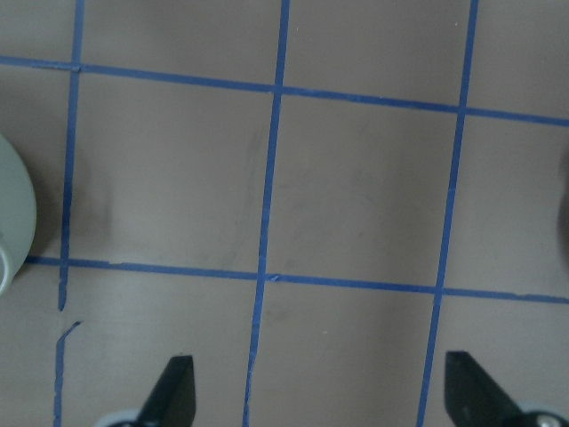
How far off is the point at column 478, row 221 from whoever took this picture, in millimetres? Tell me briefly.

It's roughly 539 millimeters from the lens.

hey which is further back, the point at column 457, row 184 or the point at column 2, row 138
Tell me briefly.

That's the point at column 457, row 184.

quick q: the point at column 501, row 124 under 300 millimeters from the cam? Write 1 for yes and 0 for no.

0

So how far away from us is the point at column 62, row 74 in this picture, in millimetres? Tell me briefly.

486 millimeters.

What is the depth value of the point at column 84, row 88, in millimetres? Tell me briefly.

It's 490 millimeters away.

